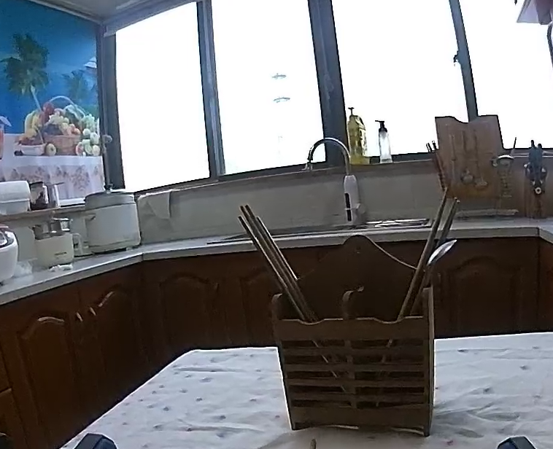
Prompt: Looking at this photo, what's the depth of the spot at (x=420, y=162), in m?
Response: The depth is 1.68 meters.

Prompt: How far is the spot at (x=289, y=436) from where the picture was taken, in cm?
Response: Approximately 36 centimeters.

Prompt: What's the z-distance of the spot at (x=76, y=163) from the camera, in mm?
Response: It's roughly 2033 millimeters from the lens.

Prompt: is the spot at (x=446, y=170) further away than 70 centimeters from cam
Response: yes

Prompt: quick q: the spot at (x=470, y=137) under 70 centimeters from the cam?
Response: no

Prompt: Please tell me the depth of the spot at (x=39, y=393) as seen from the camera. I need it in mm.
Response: The depth is 1033 millimeters.

